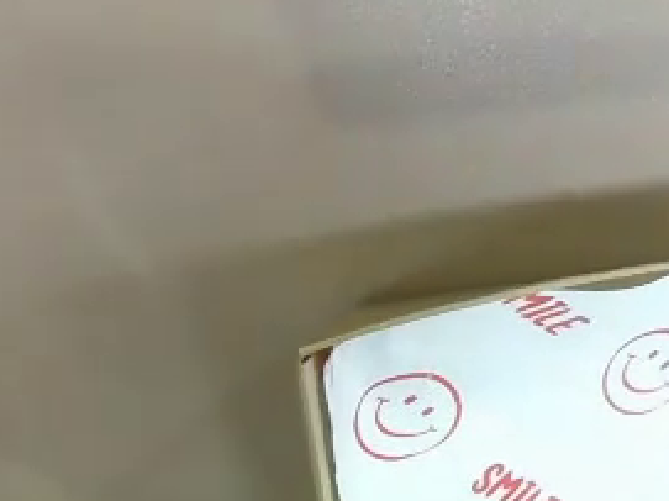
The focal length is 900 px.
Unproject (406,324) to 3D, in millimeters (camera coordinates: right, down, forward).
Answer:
(11, 11, 132)

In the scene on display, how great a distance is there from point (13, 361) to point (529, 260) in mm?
87

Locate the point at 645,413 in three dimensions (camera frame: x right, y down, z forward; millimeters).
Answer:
(56, 28, 151)

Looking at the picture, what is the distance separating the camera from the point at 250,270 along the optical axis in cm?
14.2

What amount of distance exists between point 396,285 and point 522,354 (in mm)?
24

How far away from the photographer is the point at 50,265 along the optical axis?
0.14 metres

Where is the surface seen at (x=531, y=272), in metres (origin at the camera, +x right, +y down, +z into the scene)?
(0.033, 0.003, 0.146)

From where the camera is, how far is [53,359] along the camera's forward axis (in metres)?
0.14

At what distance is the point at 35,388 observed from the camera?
0.14m

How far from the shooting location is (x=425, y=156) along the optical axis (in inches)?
5.47

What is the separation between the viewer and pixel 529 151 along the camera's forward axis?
0.460 ft

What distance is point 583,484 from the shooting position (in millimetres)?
154

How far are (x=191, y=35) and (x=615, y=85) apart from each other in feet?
0.22

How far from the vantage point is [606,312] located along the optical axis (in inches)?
5.68

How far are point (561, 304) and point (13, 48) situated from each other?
0.313ft

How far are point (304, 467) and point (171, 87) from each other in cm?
6.9

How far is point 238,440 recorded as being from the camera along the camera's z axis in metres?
0.15

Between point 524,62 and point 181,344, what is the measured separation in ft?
0.23
